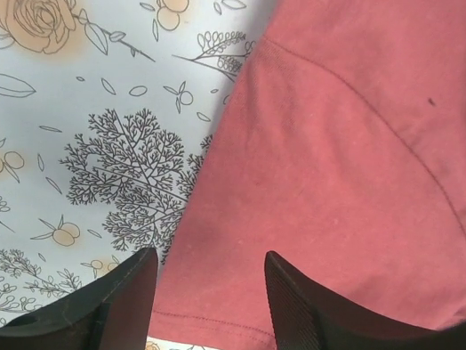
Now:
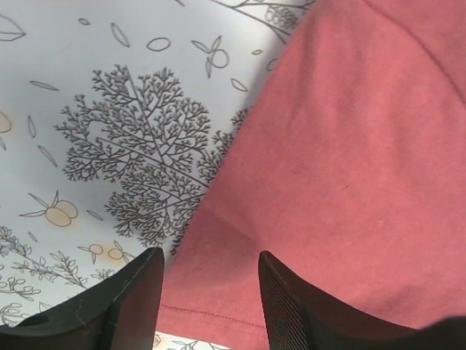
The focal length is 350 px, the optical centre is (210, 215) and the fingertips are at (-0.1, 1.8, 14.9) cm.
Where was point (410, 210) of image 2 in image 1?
[358, 208]
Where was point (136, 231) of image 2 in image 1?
[130, 245]
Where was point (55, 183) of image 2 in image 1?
[60, 208]
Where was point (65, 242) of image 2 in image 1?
[69, 260]
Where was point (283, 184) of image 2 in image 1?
[249, 194]
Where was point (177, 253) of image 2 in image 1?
[167, 262]
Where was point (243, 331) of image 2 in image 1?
[232, 333]
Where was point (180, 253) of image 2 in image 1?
[169, 261]
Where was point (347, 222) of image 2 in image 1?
[307, 222]
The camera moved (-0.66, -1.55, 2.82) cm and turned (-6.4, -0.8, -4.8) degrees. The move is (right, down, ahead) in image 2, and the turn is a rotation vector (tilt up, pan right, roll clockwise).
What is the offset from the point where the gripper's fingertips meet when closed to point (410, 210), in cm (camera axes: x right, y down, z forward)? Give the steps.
In image 1: (358, 208)
Lens distortion: small
Without the rotation = (358, 208) rotated by (6.4, 0.8, 4.8) degrees = (367, 181)
Parallax in x = 367 - 410 = -43 px
Pixels from centre = 367 - 210 = 157 px
Depth = (focal length * move right - pixels from centre * move ahead) / parallax = (350 * (-0.66) - 157 * 2.82) / (-43) = (-231 - 442.74) / (-43) = -673.74 / (-43) = 15.7 cm
Right of the camera = (x - centre x) * depth / focal length = (410 - 210) * 15.7 / 350 = 9.0 cm
Down from the camera = (y - centre y) * depth / focal length = (210 - 215) * 15.7 / 350 = -0.2 cm
Offset = (right, down, depth) - fingertips = (9.0, -0.2, 15.7) - (-0.1, 1.8, 14.9) = (9.1, -2.0, 0.8) cm
Between the fingers? no
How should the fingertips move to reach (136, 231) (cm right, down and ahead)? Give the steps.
In image 1: (130, 245)
Lens distortion: small
Without the rotation = (130, 245) rotated by (6.4, 0.8, 4.8) degrees = (135, 199)
Parallax in y = 199 - 231 = -32 px
Pixels from centre = 199 - 215 = -16 px
Depth = (focal length * move down - pixels from centre * move ahead) / parallax = (350 * (-1.55) - (-16) * 2.82) / (-32) = (-542.5 - (-45.12)) / (-32) = -497.38 / (-32) = 15.5 cm
Right of the camera = (x - centre x) * depth / focal length = (136 - 210) * 15.5 / 350 = -3.3 cm
Down from the camera = (y - centre y) * depth / focal length = (231 - 215) * 15.5 / 350 = 0.7 cm
Offset = (right, down, depth) - fingertips = (-3.3, 0.7, 15.5) - (-0.1, 1.8, 14.9) = (-3.2, -1.1, 0.6) cm
Between the fingers? maybe
